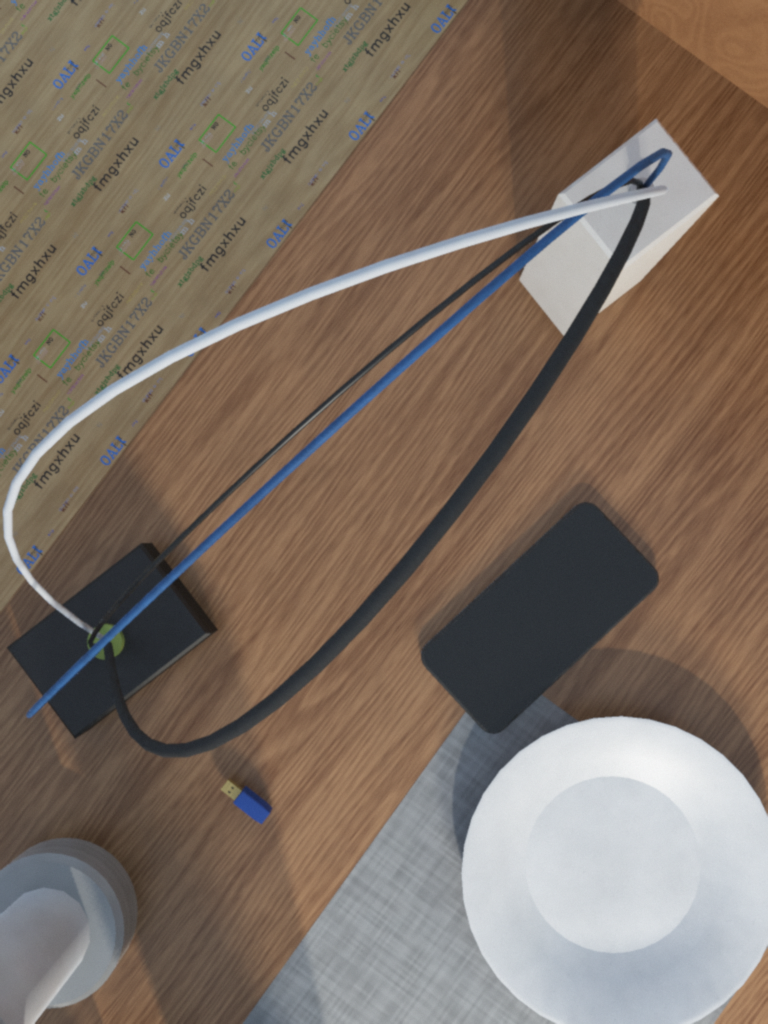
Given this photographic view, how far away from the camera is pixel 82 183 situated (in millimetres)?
1270

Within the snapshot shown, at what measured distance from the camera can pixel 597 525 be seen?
550 millimetres

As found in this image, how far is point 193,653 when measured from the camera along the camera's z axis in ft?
1.841

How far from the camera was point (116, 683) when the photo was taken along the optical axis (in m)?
0.481

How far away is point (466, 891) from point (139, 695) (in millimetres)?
253

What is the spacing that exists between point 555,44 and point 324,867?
589 millimetres

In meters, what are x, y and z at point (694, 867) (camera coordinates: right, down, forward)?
(0.207, 0.237, 0.545)

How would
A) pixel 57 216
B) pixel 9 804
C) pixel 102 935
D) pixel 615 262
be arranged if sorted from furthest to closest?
pixel 57 216
pixel 9 804
pixel 102 935
pixel 615 262

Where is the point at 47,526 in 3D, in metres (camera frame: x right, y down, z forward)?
(-0.515, 0.022, 1.253)

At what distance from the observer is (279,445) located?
378 millimetres

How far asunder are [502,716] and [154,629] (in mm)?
237

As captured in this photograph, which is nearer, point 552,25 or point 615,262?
point 615,262

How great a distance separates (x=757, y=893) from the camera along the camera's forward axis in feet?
1.735

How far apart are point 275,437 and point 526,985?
1.298ft

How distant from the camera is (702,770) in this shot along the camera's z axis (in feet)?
1.754

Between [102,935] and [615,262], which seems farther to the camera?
[102,935]

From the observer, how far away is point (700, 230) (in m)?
0.564
